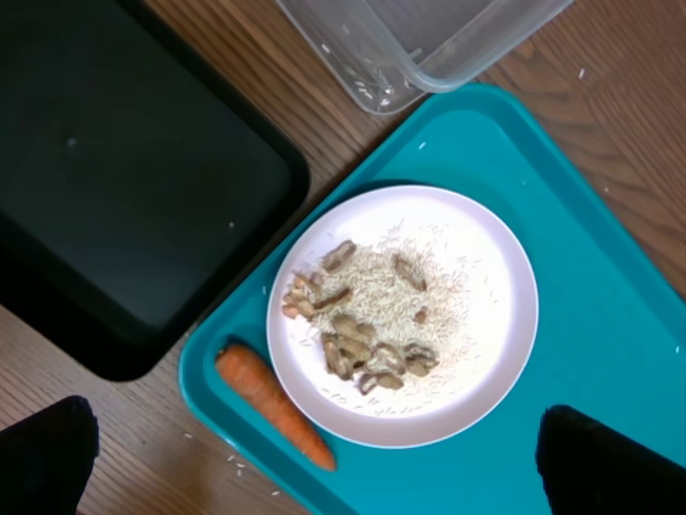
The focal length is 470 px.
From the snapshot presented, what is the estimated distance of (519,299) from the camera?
1.085ft

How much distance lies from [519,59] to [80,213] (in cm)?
30.6

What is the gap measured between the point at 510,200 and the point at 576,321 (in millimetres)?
108

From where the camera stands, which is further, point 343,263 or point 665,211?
point 665,211

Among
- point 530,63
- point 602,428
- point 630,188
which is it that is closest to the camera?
point 602,428

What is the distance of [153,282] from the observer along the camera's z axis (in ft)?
1.008

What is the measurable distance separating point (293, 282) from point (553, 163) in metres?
0.192

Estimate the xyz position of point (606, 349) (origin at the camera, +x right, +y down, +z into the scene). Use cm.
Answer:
(20.1, 7.1, 36.4)

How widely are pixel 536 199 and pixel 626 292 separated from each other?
104 millimetres

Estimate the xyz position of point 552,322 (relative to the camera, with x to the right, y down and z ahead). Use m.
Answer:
(0.155, 0.048, 0.353)

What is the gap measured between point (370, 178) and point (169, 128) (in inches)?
5.27

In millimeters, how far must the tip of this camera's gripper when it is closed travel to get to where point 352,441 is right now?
277

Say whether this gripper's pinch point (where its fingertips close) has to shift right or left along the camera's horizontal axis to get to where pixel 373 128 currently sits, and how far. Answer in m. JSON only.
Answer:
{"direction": "right", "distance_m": 0.026}

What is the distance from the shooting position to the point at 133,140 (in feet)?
0.943

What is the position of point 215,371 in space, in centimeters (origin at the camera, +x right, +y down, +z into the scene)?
(-9.1, 8.0, 32.3)

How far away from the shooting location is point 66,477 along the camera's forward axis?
0.270 ft

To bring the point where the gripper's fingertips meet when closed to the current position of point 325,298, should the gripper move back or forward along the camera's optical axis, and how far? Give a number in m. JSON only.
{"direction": "forward", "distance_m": 0.220}

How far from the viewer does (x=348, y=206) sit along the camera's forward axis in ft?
0.997

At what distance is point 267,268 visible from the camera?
0.310 meters

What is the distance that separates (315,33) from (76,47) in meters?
0.146

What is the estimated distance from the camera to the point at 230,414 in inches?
12.99

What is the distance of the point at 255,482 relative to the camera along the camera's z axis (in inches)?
13.75

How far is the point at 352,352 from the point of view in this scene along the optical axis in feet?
1.022

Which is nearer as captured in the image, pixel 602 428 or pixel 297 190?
pixel 602 428

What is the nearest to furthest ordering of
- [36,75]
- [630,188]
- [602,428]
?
[602,428], [36,75], [630,188]

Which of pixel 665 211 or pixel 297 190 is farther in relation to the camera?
pixel 665 211

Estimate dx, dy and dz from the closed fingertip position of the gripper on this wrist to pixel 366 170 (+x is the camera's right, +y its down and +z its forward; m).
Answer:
(0.021, -0.090, 0.207)
